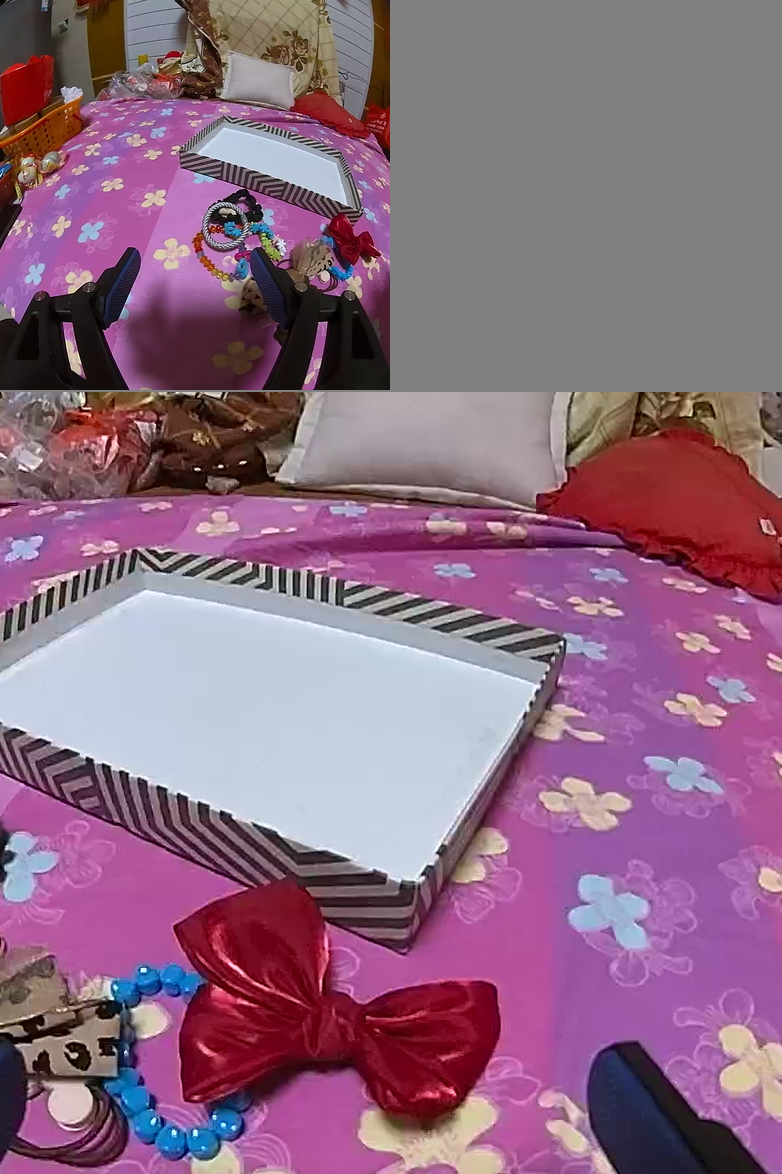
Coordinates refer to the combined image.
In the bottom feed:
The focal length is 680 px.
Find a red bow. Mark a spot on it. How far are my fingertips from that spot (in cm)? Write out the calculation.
Where the fingertips would meet: at (306, 1036), depth ≈ 12.9 cm
Red bow: at (322, 1007), depth ≈ 20.1 cm
Ahead = object depth - fingertip depth = 20.1 - 12.9 = 7.2 cm
Right of the fingertips ≈ 0.5 cm
Down from the fingertips ≈ 1.1 cm
Distance = √(ahead² + right² + down²) = √(7.2² + 0.5² + 1.1²) = 7.3 cm
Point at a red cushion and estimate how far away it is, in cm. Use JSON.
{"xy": [709, 518], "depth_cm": 57.3}
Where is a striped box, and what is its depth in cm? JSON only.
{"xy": [155, 791], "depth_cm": 25.7}
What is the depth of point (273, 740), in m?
0.340
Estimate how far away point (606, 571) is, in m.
0.547
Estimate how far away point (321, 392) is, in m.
0.869
